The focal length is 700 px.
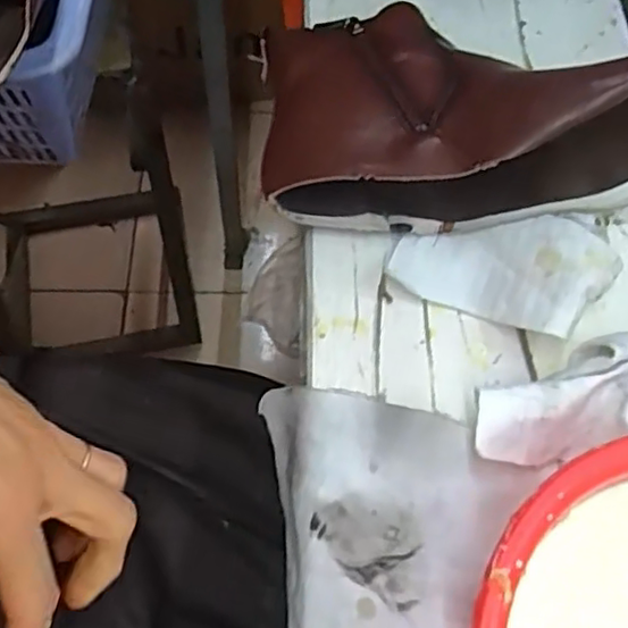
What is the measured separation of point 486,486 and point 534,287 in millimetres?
108

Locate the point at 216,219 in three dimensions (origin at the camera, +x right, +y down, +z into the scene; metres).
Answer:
(-0.176, -0.172, 1.259)

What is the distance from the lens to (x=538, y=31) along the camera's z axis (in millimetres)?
477

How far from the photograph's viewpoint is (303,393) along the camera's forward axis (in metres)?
0.37

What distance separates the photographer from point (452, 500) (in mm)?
343

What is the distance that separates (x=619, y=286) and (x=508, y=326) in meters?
0.08

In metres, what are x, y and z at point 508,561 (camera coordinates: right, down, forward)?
(0.074, 0.093, 0.271)

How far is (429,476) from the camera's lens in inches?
13.72

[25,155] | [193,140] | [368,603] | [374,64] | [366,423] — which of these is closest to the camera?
[368,603]

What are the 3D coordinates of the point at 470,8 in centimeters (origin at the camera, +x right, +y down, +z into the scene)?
(11.4, -22.3, 48.6)

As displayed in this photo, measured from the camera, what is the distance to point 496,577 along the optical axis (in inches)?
10.55

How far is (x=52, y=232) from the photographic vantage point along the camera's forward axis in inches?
48.19

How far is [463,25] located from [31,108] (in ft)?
0.99

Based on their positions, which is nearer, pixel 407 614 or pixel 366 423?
pixel 407 614

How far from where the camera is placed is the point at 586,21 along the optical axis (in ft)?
1.56

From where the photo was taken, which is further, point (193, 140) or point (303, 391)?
point (193, 140)

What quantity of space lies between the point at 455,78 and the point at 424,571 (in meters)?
0.26

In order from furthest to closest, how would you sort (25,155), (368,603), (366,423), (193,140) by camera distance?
(193,140) > (25,155) > (366,423) > (368,603)

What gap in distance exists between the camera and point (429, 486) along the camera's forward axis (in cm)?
34.7

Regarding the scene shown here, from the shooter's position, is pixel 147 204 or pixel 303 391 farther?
pixel 147 204

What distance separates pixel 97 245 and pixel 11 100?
0.82 metres

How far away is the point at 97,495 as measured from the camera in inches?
12.31

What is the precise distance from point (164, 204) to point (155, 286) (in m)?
0.14
